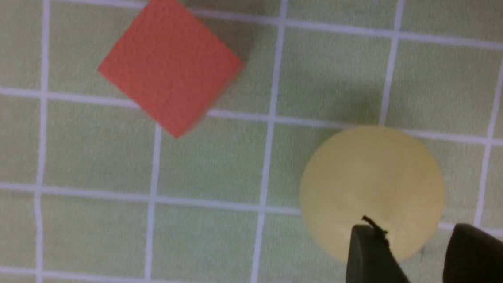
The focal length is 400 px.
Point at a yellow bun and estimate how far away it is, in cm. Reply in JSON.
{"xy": [372, 176], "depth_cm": 14.0}
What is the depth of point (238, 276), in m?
0.179
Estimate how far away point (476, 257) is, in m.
0.098
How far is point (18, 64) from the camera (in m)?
0.164
